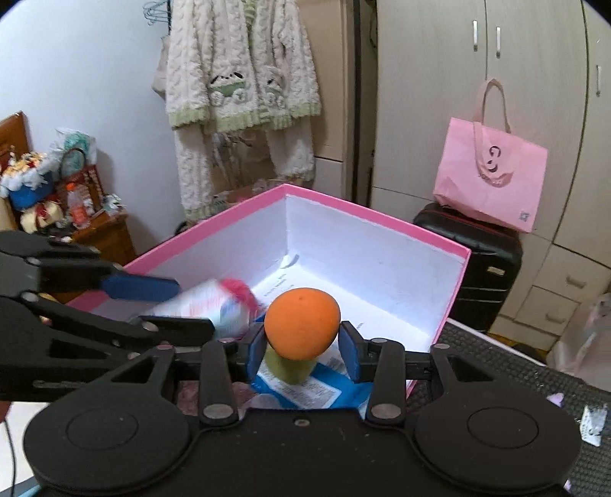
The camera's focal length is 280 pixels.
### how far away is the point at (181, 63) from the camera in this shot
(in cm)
61.3 cm

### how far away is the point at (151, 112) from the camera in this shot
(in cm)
110.4 cm

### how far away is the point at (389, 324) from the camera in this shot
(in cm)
28.2 cm

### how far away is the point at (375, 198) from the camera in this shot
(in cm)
101.0 cm

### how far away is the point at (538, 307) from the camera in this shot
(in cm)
81.9 cm

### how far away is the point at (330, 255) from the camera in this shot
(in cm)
31.4 cm

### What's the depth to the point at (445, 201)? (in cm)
74.0 cm

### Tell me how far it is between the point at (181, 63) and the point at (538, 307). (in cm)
148.4 cm

